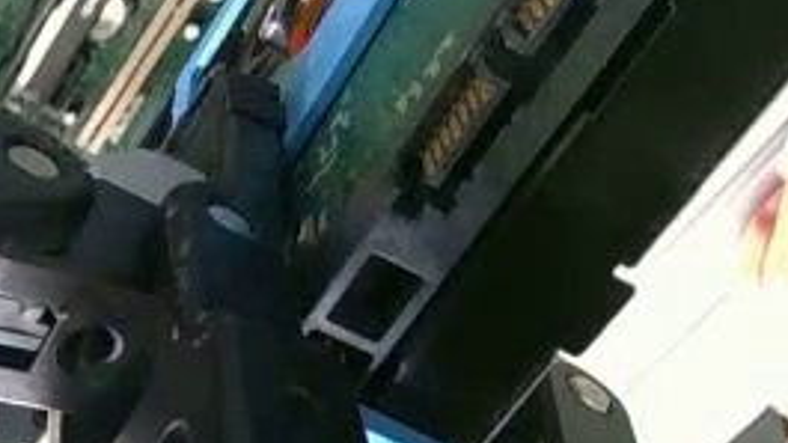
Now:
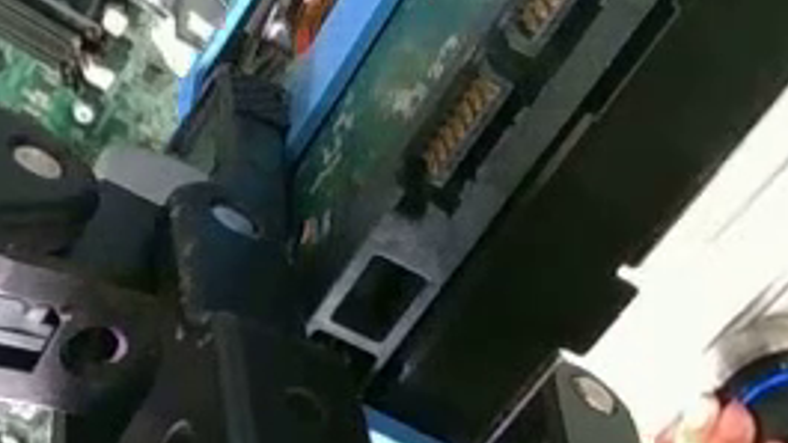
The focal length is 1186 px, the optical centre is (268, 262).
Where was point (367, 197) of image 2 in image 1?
moved
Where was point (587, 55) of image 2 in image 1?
moved
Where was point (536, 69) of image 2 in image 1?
moved
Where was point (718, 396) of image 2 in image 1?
out of view
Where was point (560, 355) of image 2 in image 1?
on the gripper
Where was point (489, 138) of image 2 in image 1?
moved
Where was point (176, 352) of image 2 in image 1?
on the gripper
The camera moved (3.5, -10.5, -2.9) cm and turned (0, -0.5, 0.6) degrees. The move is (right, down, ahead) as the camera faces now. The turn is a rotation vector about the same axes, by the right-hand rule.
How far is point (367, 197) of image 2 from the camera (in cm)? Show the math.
Match in image 1: it moved, so can't triangulate
Depth ≈ 12.3 cm
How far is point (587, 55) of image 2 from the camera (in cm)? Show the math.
Match in image 1: it moved, so can't triangulate
Depth ≈ 11.1 cm
